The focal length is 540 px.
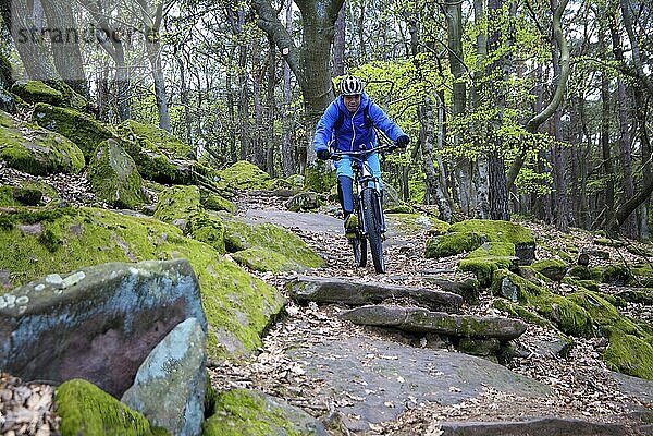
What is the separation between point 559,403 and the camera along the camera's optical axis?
4.34m

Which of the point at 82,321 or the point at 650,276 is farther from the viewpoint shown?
the point at 650,276

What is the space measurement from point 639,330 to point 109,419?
7.38 metres

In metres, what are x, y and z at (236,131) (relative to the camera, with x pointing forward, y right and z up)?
(29.73, -4.94, 4.76)

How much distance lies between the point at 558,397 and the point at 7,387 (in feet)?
13.8

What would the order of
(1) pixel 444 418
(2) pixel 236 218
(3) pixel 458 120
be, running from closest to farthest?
1. (1) pixel 444 418
2. (2) pixel 236 218
3. (3) pixel 458 120

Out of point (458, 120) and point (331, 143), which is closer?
point (331, 143)

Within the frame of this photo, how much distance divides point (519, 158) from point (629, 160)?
7.92m

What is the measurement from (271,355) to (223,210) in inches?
220

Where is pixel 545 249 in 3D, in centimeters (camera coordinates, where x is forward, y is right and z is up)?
(1205, 489, -69)

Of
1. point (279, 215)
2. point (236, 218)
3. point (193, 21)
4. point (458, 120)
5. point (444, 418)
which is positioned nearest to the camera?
point (444, 418)

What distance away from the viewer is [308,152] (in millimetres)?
15969

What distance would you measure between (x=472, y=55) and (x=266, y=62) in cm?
1327

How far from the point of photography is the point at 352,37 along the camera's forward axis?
26688 millimetres

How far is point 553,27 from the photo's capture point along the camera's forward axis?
1085 cm

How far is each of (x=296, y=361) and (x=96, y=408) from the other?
2120 millimetres

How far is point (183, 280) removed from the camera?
277 cm

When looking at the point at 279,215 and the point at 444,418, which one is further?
the point at 279,215

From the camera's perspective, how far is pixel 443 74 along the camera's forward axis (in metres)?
12.5

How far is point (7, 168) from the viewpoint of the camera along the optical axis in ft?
22.2

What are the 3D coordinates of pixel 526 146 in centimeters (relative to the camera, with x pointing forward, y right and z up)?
(1206, 446, 159)

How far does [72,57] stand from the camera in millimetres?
12727

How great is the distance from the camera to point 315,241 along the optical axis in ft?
28.5
